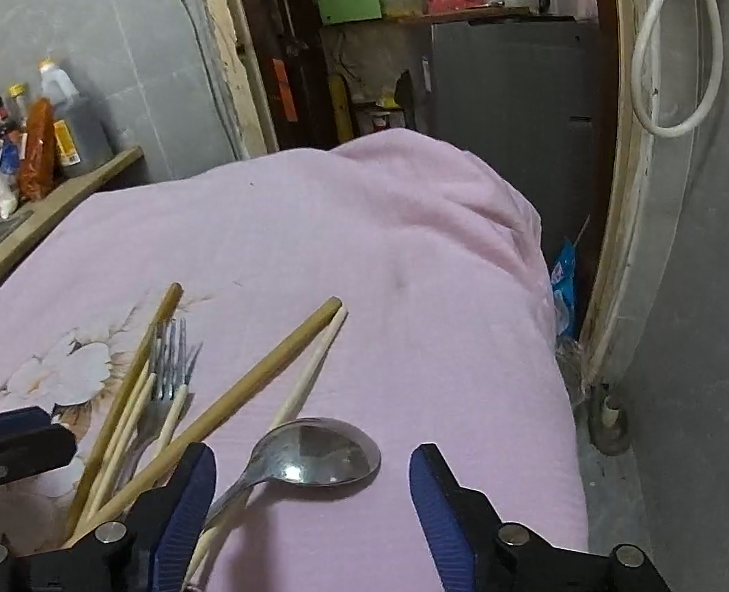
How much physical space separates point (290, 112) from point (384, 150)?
0.656 metres

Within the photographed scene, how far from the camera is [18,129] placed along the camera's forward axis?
2.055ft

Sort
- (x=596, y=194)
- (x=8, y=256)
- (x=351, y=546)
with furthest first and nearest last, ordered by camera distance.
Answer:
(x=596, y=194)
(x=8, y=256)
(x=351, y=546)

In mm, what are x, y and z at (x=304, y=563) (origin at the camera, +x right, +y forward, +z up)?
(-18, 118, -88)

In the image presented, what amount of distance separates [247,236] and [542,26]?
0.983m

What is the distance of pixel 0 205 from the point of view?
1.852 ft

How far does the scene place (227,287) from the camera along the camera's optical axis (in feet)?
0.829

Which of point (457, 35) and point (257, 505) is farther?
point (457, 35)

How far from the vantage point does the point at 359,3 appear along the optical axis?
4.790 ft

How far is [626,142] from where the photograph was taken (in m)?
0.653

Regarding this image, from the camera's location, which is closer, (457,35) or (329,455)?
(329,455)

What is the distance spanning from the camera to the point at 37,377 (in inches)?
8.11

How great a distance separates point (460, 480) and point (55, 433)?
161 millimetres

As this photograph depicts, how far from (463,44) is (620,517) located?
1144 mm

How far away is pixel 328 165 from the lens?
0.344m

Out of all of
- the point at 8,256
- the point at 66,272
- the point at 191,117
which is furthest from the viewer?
the point at 191,117

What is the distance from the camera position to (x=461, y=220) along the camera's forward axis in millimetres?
253

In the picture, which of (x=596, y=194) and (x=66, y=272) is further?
(x=596, y=194)

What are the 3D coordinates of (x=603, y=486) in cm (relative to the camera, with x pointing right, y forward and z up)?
(58.5, 80.4, -42.3)

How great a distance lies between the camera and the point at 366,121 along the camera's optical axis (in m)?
1.787

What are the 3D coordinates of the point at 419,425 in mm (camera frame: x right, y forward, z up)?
(22, 158, -50)

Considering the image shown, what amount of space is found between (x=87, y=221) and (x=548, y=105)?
3.428 feet

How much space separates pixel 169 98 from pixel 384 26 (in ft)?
4.551
